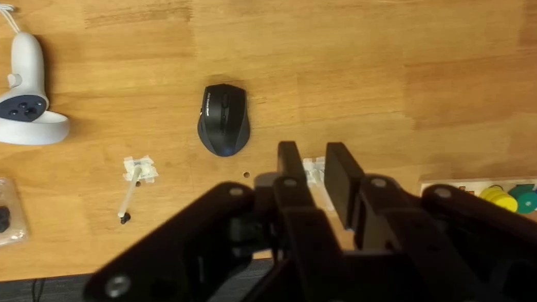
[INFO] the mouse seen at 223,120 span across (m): 0.066
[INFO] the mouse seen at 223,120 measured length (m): 0.101
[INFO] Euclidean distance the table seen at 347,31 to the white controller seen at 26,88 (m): 0.404
